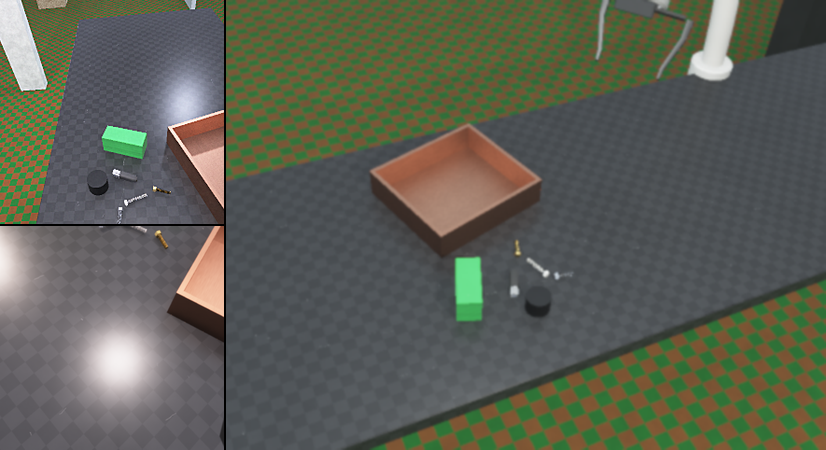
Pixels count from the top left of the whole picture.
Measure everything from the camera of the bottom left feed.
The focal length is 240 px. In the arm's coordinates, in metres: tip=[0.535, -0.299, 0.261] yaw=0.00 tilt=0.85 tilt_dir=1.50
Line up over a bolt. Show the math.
Bolt: pixel (159, 236)
Where the gripper would land if lowered straight down: (97, 434)
Error right in the image ≈ 0.083 m
Error up in the image ≈ 0.296 m
Image right, in the arm's axes = (cos(yaw), sin(yaw)) = (cos(0.00), sin(0.00)) = (1.000, 0.000)
Image up, in the arm's axes = (-sin(yaw), cos(yaw)) = (0.000, 1.000)
Move = error right × image right + error up × image up = 0.083 × (1.000, 0.000) + 0.296 × (0.000, 1.000) = (0.083, 0.296) m
Goal = tip + move = (0.535, -0.299) + (0.083, 0.296) = (0.618, -0.003) m
Length of the move = √(0.083² + 0.296²) = 0.307 m
Lined up before the move (within 0.02 m)? 0.307 ≥ 0.02, so no
